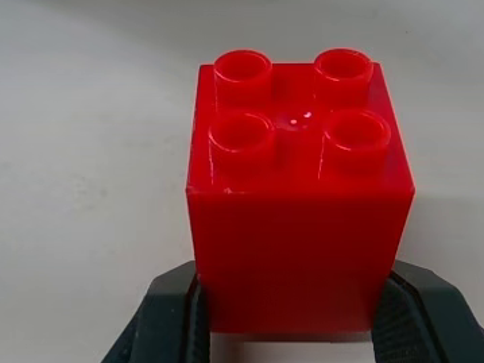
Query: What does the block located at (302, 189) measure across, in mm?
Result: About 30 millimeters.
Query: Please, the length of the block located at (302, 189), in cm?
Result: Around 4.6 centimeters, longest side.
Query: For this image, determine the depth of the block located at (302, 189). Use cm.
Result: That's 7.2 centimeters.
